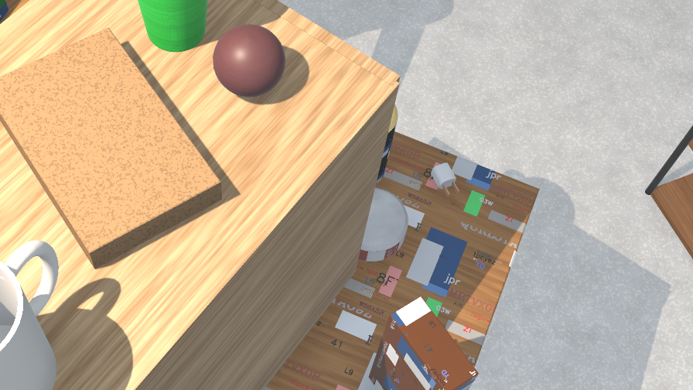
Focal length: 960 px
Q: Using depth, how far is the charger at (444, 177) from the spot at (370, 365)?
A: 25.1 cm.
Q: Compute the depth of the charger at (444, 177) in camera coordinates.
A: 115.8 cm.
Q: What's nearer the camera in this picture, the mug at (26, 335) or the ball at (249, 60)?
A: The mug.
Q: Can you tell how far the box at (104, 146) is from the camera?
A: 70.0 cm.
